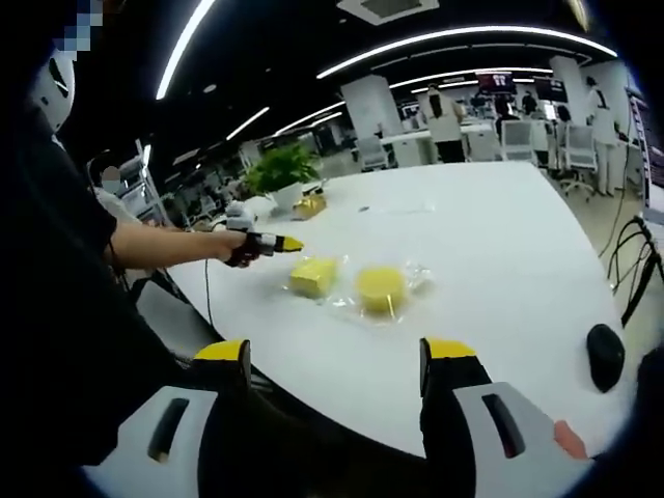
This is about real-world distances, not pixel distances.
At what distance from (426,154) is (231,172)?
4.581 m

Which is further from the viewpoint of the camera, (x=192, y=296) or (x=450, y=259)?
(x=192, y=296)

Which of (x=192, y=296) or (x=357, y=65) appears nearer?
(x=192, y=296)

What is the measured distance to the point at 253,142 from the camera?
5008 mm

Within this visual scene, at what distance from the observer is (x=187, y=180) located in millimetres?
4507

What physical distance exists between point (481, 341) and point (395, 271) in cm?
18.1

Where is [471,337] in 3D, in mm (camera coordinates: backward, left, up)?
(-230, -182, -121)

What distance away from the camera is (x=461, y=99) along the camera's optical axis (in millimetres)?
3928

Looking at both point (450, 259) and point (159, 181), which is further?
point (159, 181)

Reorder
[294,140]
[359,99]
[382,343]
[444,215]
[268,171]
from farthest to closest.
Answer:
[294,140] → [359,99] → [268,171] → [444,215] → [382,343]

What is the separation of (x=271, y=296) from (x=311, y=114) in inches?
231.17

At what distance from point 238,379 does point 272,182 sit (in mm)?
975

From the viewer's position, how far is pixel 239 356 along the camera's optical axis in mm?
84

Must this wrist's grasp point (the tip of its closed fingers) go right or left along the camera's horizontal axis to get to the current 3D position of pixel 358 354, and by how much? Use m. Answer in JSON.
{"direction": "right", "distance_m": 0.023}

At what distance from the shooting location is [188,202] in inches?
182.05

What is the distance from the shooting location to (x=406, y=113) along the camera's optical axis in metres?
5.010

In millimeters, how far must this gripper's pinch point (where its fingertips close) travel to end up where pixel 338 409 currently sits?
166

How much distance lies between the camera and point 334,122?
5.208 metres

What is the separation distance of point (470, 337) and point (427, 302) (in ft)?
0.320

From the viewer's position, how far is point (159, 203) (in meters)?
1.780

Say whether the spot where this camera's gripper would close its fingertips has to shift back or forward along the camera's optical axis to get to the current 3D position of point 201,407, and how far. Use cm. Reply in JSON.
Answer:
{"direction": "back", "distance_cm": 8.0}

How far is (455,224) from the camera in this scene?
18.77 inches

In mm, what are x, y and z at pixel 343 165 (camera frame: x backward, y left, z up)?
(-5192, -256, 2017)

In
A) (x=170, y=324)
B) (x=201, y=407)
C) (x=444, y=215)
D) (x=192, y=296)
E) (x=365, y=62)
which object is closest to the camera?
(x=201, y=407)

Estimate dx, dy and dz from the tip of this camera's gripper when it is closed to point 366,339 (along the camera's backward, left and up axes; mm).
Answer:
(-171, -37, -81)

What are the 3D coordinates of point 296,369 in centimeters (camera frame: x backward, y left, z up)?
(-28.6, 5.6, -18.4)

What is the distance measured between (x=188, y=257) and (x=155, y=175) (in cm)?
586.8
